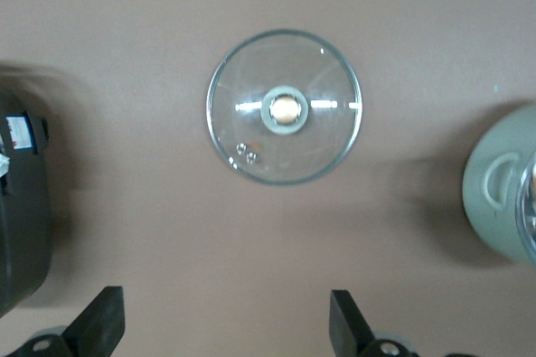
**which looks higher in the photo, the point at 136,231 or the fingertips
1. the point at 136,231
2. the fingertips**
1

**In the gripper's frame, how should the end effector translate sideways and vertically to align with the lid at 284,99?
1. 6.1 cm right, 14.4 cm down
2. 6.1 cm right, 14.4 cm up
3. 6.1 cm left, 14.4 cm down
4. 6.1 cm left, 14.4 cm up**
2

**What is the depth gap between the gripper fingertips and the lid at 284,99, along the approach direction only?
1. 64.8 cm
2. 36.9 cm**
2

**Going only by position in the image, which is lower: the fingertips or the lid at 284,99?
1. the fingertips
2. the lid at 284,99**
1

